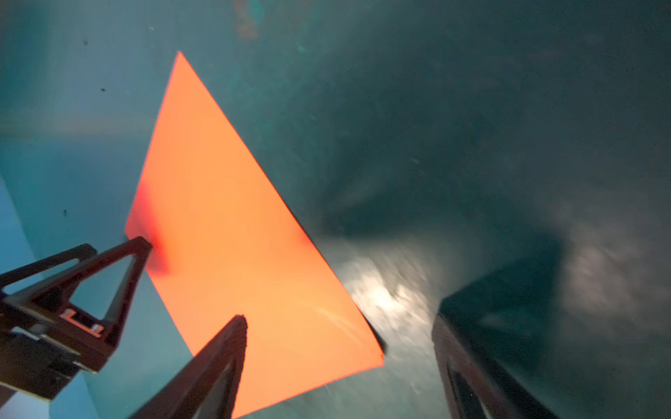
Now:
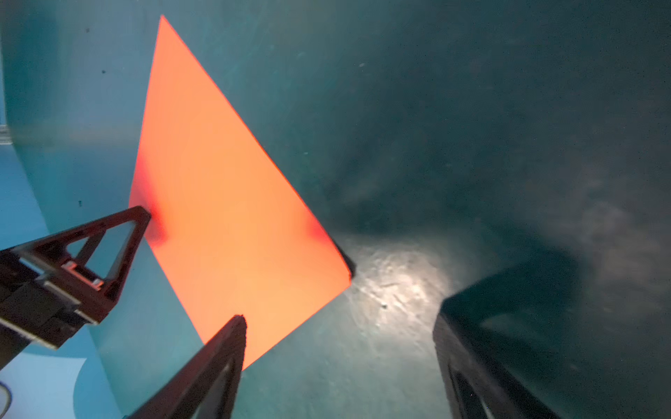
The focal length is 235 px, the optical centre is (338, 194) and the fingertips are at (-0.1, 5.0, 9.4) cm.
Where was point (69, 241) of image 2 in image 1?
[68, 286]
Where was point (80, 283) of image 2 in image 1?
[79, 332]
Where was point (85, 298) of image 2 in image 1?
[83, 347]
